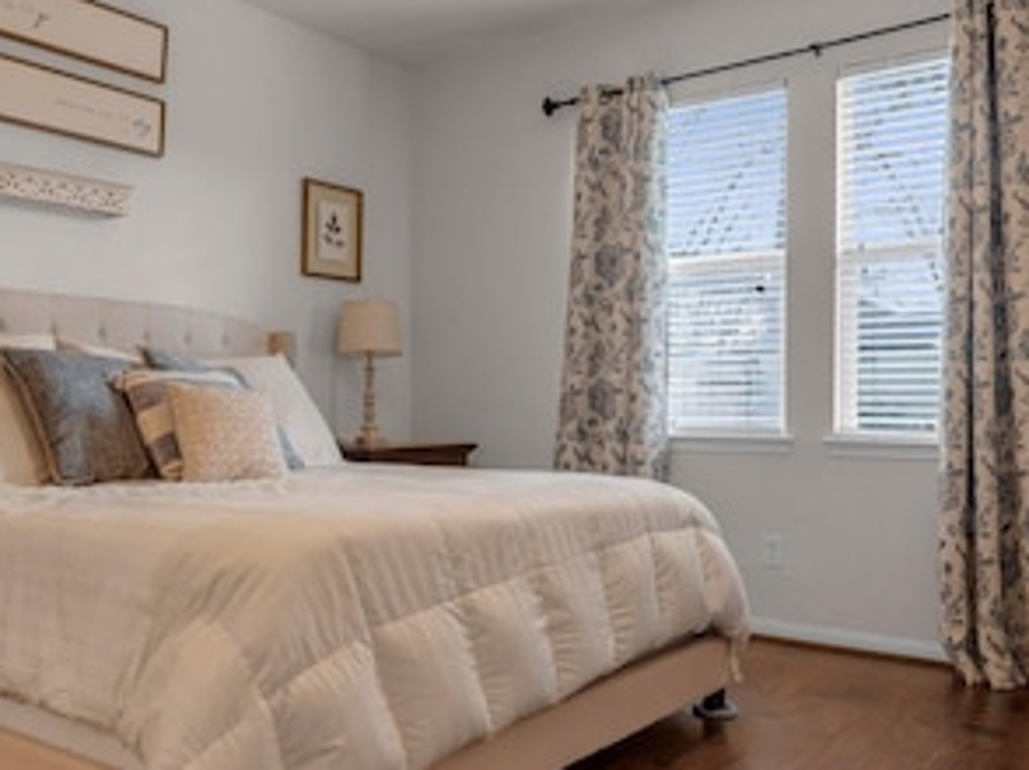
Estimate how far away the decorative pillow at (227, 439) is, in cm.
298.6
